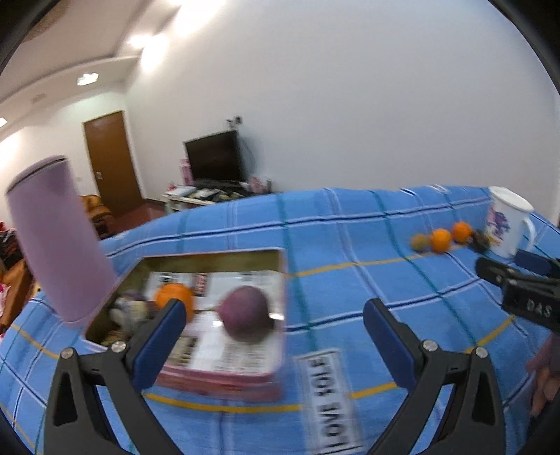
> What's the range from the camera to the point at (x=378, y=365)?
The camera is 5.4 in from the point at (x=378, y=365).
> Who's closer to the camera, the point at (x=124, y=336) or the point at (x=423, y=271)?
Pretty sure it's the point at (x=124, y=336).
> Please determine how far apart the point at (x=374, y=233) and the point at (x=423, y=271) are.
Just about 3.7 in.
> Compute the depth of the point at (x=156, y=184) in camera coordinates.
I'd estimate 125.9 in.
